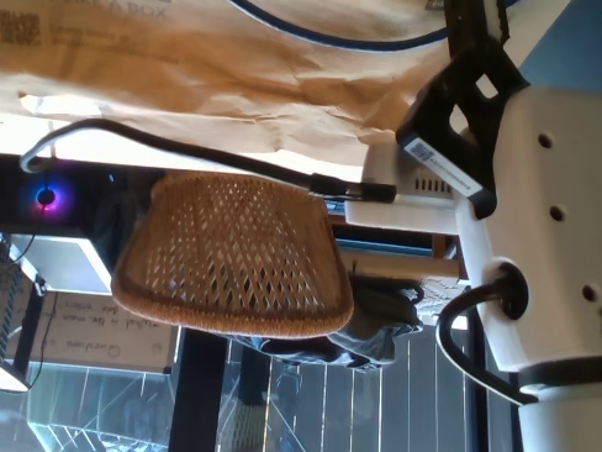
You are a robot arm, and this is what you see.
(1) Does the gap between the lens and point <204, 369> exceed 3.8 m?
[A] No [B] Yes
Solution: [A] No
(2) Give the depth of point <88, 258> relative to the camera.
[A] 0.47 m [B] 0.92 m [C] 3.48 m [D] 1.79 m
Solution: [D] 1.79 m
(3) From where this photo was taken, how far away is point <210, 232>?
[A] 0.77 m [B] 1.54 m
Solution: [B] 1.54 m
